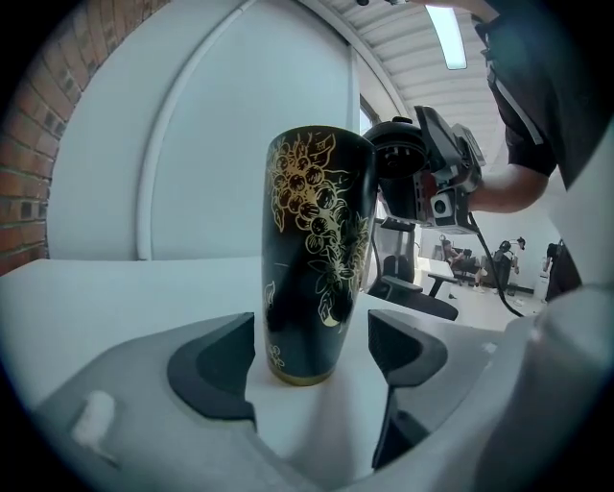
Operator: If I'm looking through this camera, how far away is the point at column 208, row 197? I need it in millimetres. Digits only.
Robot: 401
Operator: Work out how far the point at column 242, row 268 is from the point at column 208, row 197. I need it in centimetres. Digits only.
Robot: 25.9
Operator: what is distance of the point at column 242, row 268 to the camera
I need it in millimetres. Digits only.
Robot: 379
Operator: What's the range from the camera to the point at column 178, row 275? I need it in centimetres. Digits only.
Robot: 24.9
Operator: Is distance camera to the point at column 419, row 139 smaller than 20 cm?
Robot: yes
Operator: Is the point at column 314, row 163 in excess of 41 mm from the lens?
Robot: yes
